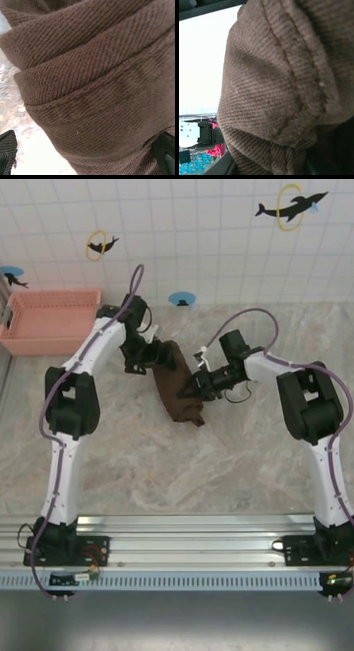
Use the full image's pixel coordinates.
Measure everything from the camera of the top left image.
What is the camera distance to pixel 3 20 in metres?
0.103

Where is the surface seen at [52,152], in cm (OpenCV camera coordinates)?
(-3.8, 7.1, 15.3)

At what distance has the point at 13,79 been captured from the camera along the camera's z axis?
117 mm

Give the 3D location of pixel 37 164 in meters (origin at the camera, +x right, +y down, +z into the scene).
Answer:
(-0.054, 0.083, 0.150)

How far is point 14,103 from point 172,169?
0.123m

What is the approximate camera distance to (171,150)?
0.076 meters

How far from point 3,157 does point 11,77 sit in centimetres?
6.2

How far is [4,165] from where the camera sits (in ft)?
0.264

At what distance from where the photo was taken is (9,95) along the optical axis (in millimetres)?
119

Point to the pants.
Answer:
(105, 91)

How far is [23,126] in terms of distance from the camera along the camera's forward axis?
0.132 metres

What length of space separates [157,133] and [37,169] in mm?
133

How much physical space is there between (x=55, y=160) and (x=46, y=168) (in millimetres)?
12

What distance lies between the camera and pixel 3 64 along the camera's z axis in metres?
0.111

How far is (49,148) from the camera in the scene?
15.0 centimetres
